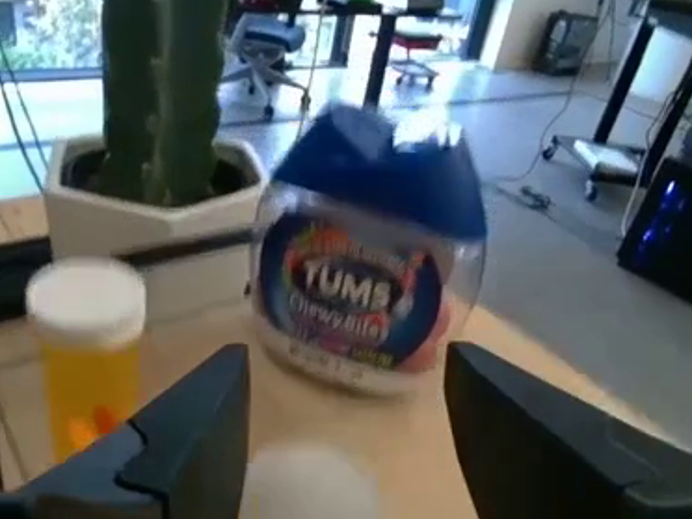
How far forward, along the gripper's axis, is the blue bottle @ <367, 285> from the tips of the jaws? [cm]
The blue bottle @ <367, 285> is 7.8 centimeters ahead.
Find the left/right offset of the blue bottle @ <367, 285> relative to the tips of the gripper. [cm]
Maybe 1.0 centimeters right.
